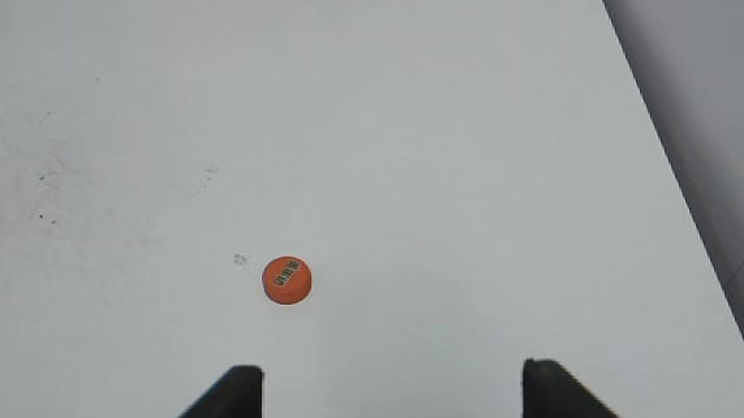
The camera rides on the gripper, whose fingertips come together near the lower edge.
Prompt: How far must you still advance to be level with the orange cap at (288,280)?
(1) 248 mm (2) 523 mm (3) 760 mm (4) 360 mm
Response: (1) 248 mm

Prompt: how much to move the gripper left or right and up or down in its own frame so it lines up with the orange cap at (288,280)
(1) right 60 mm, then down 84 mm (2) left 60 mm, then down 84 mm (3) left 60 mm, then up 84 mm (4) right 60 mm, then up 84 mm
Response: (2) left 60 mm, then down 84 mm

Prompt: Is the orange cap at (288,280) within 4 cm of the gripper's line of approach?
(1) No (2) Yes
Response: (1) No

